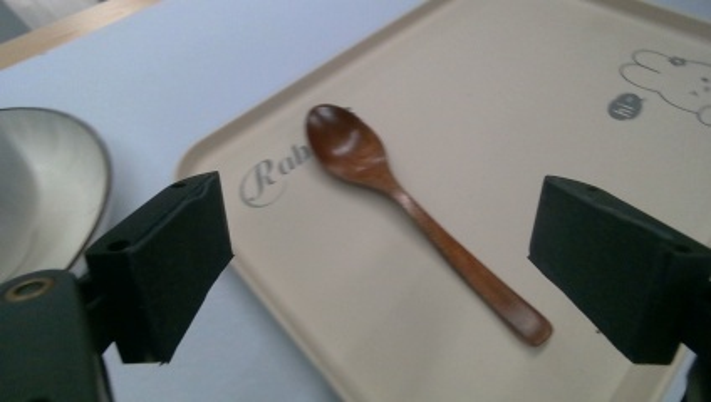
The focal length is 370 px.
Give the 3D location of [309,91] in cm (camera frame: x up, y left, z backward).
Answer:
(8.4, 3.5, -27.7)

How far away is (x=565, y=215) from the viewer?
0.09 metres

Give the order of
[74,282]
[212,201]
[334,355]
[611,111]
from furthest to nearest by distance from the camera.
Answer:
[611,111] → [334,355] → [212,201] → [74,282]

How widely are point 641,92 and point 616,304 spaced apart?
25.9 cm

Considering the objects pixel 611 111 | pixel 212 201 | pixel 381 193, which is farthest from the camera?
pixel 611 111

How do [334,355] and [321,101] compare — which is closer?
[334,355]

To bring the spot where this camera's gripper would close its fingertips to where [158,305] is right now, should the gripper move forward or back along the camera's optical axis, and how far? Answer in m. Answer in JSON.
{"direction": "back", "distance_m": 0.043}

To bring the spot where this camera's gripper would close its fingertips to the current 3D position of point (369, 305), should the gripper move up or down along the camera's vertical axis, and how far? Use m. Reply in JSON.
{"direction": "down", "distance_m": 0.046}

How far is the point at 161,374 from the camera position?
6.84 inches

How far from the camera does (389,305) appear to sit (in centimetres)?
18.5

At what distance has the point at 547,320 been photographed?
17.4 centimetres

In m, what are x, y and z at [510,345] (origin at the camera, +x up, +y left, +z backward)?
(-0.068, -0.073, -0.171)

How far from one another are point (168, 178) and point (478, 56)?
0.25m

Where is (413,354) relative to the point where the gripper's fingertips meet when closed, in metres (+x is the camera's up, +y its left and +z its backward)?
(-0.065, -0.018, -0.058)

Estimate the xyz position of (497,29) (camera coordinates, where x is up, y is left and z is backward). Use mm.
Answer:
(149, -122, -313)

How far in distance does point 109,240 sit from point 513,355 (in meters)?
0.17

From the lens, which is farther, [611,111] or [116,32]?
[116,32]

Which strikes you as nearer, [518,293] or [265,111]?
[518,293]

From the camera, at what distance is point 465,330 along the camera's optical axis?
6.95 inches

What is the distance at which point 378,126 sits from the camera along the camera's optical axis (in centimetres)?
25.5

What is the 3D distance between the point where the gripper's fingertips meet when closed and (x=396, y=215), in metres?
0.10

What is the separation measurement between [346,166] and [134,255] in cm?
16.9

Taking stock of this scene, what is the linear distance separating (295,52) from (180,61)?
10.2 cm

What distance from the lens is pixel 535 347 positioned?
0.559ft

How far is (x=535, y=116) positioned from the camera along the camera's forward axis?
254 millimetres

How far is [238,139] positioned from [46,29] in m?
0.33

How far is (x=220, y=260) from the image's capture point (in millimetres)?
94
